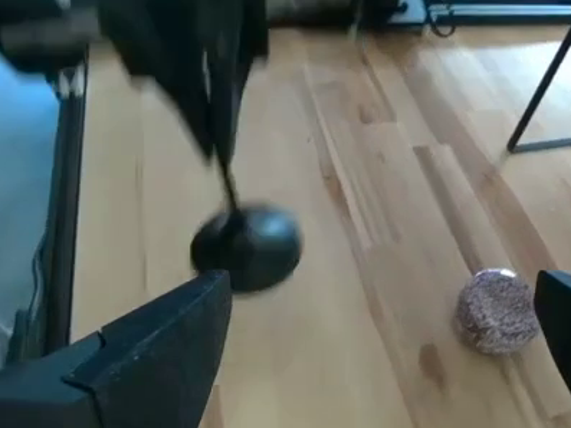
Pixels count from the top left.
**Distance of the spot at <252, 306> from camera < 17 centimetres?**
no

**How far from the camera would you say the spot at <174, 92> is (cm)?**
21.6 centimetres

**distance from camera to the spot at <151, 62> (cm)?**
22.1 centimetres

**From the spot at <131, 73>, how far is the spot at <252, 306> (cm)?**
19.7 centimetres

